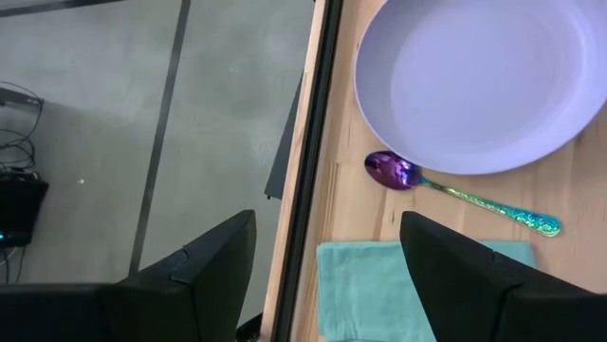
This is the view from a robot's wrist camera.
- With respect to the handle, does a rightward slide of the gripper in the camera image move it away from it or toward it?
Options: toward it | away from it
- toward it
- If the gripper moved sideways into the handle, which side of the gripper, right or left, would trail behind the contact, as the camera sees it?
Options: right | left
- left
